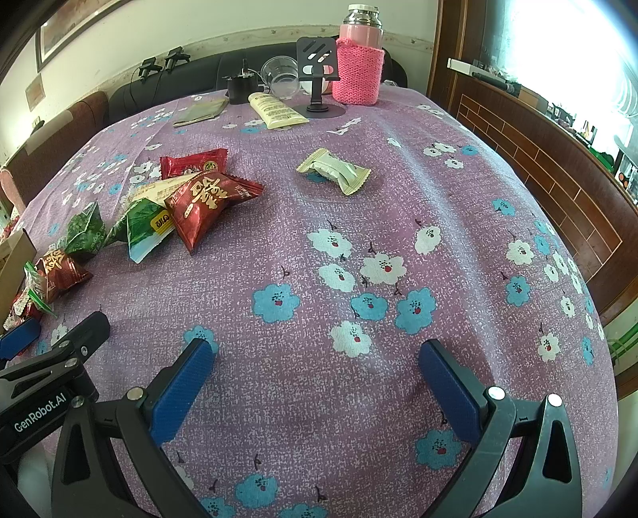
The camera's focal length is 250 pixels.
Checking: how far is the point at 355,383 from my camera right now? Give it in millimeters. Depth: 101 millimeters.
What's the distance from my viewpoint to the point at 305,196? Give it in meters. 0.175 meters or so.
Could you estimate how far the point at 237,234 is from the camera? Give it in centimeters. Around 15.7 centimeters.
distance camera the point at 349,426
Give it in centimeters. Depth: 9.0 centimeters.
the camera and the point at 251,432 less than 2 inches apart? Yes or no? no
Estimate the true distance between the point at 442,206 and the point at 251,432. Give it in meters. Roughly 0.184 meters in a straight line.
